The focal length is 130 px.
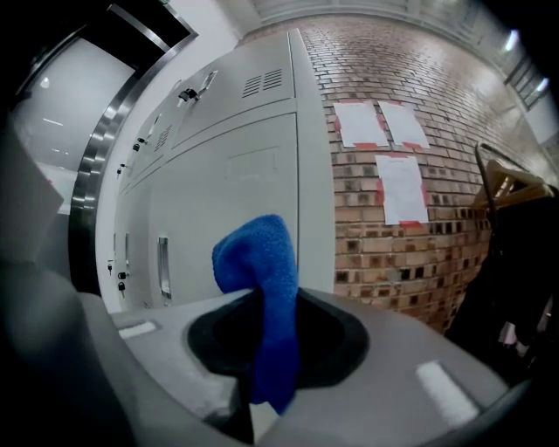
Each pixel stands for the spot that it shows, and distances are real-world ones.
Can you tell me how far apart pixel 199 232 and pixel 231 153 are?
0.369 ft

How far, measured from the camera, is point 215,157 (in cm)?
16.3

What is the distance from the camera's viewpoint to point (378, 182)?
46.7 centimetres

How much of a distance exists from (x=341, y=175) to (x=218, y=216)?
53.5 cm

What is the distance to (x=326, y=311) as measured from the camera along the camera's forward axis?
65 mm

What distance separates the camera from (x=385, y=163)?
0.460 meters

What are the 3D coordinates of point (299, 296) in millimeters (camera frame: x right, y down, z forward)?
(14, 55, 89)

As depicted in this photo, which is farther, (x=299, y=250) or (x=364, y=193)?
(x=364, y=193)

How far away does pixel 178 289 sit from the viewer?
0.166 metres

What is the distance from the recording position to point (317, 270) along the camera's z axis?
0.112m

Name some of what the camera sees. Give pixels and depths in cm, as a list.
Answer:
- blue cloth (261,262): 10.0 cm

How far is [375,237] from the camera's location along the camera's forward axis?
0.456m

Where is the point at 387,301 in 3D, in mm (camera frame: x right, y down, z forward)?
(441, 329, 406)

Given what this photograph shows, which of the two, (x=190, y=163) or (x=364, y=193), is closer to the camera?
(x=190, y=163)

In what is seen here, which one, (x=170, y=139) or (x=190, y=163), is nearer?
(x=190, y=163)

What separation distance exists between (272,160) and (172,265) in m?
0.221

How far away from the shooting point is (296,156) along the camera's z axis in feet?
0.416

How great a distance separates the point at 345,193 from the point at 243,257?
1.714 feet
